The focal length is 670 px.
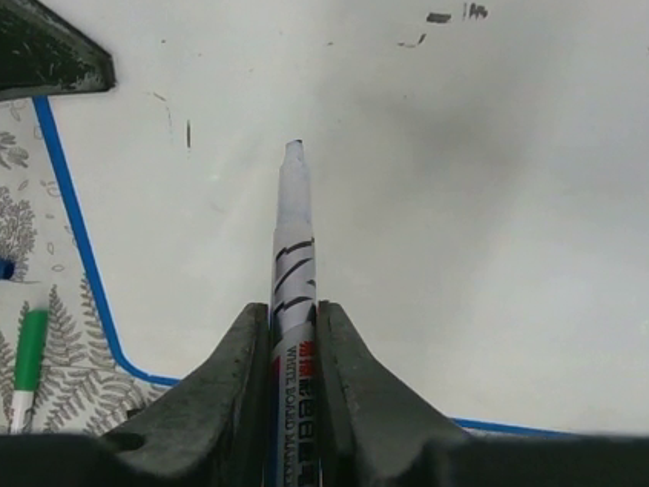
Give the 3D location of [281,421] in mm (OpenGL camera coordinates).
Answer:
(-8, -31, -116)

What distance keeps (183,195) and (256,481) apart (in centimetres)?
15.2

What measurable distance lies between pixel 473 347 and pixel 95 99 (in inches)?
6.83

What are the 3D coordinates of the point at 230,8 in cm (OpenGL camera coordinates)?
(-2.7, 6.7, -18.8)

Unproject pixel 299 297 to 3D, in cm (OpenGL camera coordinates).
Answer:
(-0.5, -1.1, -14.2)

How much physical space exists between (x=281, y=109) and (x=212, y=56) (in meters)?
0.03

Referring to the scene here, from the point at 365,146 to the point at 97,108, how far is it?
90mm

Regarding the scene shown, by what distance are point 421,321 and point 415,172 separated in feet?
0.24

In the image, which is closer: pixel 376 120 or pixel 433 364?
pixel 376 120

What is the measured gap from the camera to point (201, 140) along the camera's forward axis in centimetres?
22.0

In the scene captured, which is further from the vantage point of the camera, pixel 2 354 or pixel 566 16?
pixel 2 354

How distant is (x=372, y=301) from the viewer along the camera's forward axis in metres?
0.26

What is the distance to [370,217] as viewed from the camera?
0.23 metres

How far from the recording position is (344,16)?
0.608 feet

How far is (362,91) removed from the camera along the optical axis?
0.20 meters

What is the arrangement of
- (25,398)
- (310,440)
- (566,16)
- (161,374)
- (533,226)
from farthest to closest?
1. (25,398)
2. (161,374)
3. (533,226)
4. (566,16)
5. (310,440)

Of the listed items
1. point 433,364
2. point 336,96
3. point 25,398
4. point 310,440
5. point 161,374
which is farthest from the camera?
point 25,398

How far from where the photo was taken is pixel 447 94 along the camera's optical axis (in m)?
0.20

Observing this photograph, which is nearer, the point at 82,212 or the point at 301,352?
the point at 301,352

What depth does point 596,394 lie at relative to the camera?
281mm

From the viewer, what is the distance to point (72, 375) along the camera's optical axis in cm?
34.2

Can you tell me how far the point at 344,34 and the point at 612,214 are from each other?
0.10 meters

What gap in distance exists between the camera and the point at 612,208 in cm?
21.6
